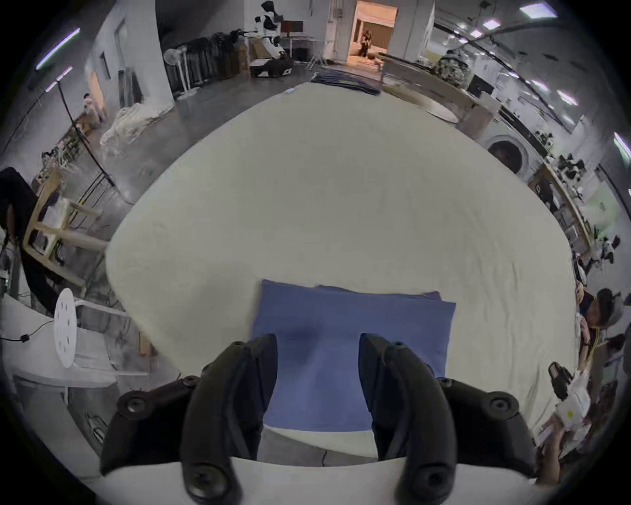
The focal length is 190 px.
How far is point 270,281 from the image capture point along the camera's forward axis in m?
0.237

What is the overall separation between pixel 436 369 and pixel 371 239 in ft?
0.726

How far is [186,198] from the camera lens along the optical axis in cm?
28.4

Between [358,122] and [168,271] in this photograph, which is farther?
[358,122]

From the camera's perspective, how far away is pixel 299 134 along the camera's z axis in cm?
36.7

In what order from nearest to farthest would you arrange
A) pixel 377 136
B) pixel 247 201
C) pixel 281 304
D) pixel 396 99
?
pixel 281 304
pixel 247 201
pixel 377 136
pixel 396 99

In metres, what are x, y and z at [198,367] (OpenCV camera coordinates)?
(-0.153, 0.149, 0.183)

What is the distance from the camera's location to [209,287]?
0.749 feet

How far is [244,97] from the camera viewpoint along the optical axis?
1.834 meters

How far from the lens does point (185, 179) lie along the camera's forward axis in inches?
11.91

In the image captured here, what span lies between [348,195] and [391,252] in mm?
117

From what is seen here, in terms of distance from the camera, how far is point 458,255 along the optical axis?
278mm

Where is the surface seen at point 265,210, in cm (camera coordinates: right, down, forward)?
(-7.8, -6.7, 28.0)

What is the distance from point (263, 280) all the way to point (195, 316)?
0.109 metres

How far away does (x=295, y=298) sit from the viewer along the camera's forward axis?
0.230 meters

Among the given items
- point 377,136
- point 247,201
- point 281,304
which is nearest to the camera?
point 281,304

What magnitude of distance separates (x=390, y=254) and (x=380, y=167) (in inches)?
7.67

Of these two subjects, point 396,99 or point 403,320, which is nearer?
point 403,320

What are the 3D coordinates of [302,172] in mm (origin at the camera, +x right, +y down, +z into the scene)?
(-25, -144, 316)

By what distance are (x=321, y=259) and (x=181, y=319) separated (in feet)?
0.711

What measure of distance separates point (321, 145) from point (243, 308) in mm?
342

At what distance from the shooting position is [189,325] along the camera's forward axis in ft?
0.670

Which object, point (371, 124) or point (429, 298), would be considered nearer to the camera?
point (429, 298)
